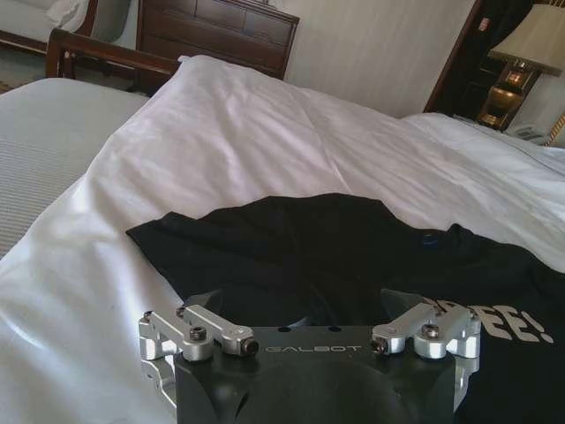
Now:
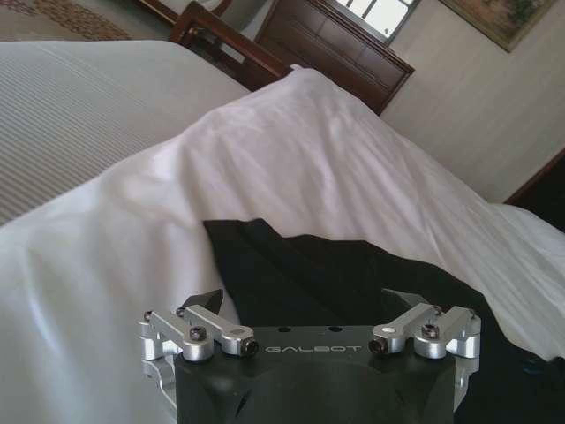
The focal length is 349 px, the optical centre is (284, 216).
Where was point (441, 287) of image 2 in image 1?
[344, 207]
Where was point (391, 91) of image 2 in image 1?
[286, 45]
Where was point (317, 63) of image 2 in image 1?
[205, 42]
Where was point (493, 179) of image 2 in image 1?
[407, 93]
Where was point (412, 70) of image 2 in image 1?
[297, 19]
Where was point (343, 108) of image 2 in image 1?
[238, 83]
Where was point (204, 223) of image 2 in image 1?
[126, 232]
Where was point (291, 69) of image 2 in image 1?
[179, 62]
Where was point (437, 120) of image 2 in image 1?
[339, 57]
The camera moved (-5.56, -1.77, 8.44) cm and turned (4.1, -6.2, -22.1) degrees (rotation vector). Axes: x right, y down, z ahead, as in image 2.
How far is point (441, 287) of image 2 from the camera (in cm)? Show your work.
Same point in image 1: (344, 207)
Lens distortion: small
With the camera's turn undone = (344, 207) rotated by (-4.1, 6.2, 22.1) degrees = (377, 263)
Disparity in x = 377 − 441 = -64 px
Pixels from centre = 377 − 284 = 93 px
Depth = (focal length × move right − pixels from centre × move ahead) / disparity = (349 × (-5.56) − 93 × 8.44) / (-64) = (-1940.44 − 784.92) / (-64) = -2725.36 / (-64) = 42.6 cm
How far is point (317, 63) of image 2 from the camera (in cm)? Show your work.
Same point in image 1: (205, 42)
Lens distortion: small
With the camera's turn undone = (205, 42) rotated by (-4.1, 6.2, 22.1) degrees = (308, 64)
Disparity in x = 308 − 317 = -9 px, too small to triangulate
Depth ≈ 268.8 cm
